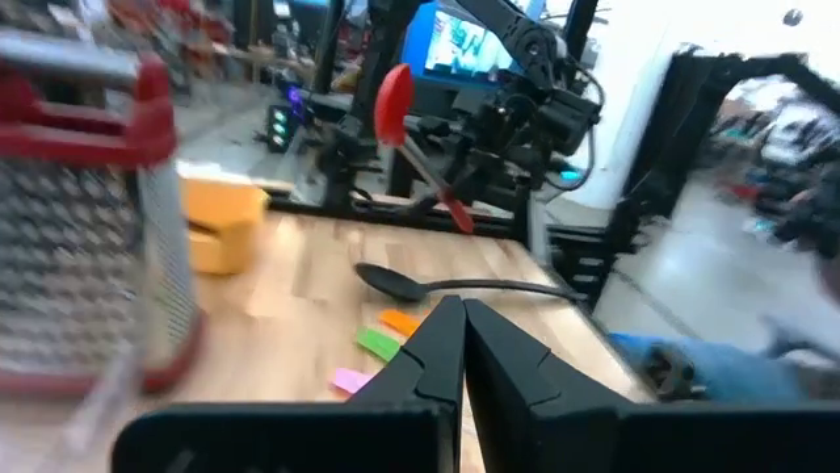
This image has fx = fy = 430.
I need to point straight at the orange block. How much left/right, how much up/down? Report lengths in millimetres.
left: 40; down: 163
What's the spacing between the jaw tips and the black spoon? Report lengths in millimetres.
355
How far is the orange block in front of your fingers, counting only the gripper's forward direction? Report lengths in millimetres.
280
